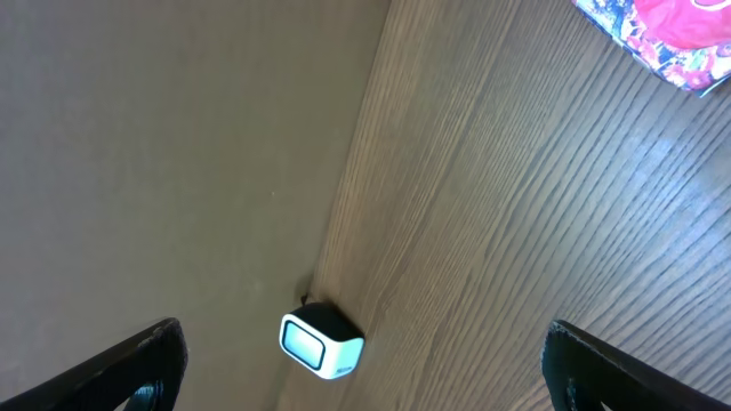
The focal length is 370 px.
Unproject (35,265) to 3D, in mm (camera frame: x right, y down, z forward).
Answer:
(-339, 64, 382)

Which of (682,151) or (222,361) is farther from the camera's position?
(222,361)

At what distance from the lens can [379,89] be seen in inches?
19.74

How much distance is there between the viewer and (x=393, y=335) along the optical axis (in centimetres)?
55.7

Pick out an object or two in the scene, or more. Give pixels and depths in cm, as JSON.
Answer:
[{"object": "pink packet", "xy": [674, 34], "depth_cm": 23.4}, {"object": "scanner", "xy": [323, 340], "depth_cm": 58.3}]

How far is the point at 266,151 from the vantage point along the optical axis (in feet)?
1.582

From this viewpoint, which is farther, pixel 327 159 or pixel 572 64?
pixel 327 159

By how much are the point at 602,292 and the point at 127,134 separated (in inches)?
18.86

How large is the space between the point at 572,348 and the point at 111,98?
1.323ft

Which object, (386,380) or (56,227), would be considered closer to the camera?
(56,227)

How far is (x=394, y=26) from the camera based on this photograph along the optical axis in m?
0.467

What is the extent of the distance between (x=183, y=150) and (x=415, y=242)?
30.5 cm

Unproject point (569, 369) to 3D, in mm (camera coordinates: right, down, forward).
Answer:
(47, 38, 83)

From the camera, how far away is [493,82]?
0.383 metres

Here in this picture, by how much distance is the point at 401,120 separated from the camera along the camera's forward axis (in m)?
0.482

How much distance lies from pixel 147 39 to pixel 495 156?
0.355 meters

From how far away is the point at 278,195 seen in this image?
21.09 inches

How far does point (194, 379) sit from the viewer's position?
655 millimetres
